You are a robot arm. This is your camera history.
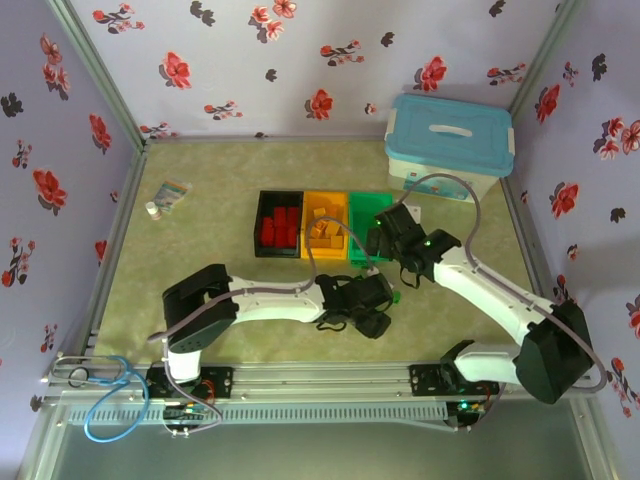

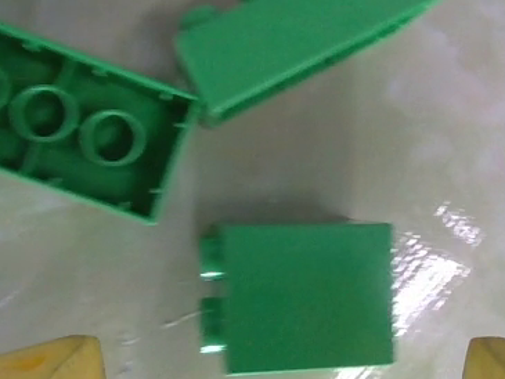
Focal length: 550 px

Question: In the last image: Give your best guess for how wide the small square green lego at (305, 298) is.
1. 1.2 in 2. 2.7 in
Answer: 1

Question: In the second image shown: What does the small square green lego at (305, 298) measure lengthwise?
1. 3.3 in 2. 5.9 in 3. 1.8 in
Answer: 3

